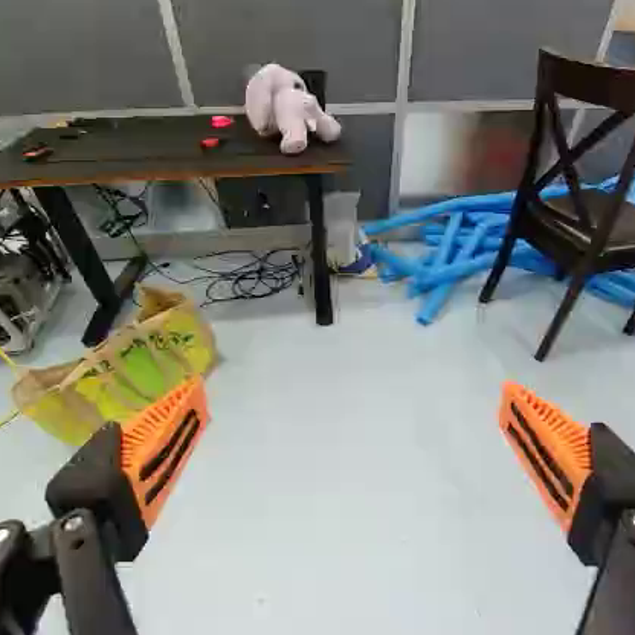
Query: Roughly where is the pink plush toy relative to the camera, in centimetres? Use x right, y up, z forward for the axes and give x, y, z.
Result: (-18.4, 59.2, 105.2)
